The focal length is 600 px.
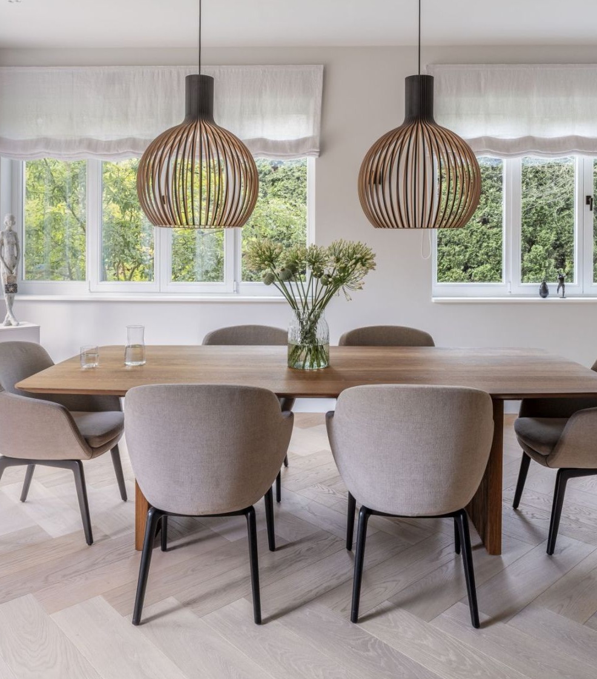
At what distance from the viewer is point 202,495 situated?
183cm

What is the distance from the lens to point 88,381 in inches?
89.5

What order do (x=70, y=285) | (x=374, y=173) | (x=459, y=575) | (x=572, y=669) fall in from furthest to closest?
(x=70, y=285)
(x=374, y=173)
(x=459, y=575)
(x=572, y=669)

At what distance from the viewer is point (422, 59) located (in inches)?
170

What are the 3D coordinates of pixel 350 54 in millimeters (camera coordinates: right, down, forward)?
(373, -2037, 4337)

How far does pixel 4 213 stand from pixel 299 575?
3.75 m

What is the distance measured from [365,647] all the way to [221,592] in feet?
1.84

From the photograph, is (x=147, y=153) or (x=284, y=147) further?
(x=284, y=147)

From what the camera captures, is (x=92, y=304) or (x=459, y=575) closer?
(x=459, y=575)

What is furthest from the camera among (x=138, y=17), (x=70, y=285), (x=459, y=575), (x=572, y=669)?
(x=70, y=285)

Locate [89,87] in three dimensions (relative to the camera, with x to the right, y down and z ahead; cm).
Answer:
(-151, -182, 445)

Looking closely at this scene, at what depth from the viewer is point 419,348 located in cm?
306

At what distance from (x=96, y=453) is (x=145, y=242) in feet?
8.45

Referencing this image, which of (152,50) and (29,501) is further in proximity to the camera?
(152,50)

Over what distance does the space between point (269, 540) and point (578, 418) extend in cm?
125

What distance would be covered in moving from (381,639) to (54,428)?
4.52 feet

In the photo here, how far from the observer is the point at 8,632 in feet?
6.10

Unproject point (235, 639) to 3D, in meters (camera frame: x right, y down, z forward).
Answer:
(-0.19, 0.90, 1.81)

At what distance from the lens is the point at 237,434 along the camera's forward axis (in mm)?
1784

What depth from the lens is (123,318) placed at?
453 centimetres

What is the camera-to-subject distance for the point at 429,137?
93.4 inches

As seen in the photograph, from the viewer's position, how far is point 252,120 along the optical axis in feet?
14.3

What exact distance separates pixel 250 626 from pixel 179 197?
5.58 feet
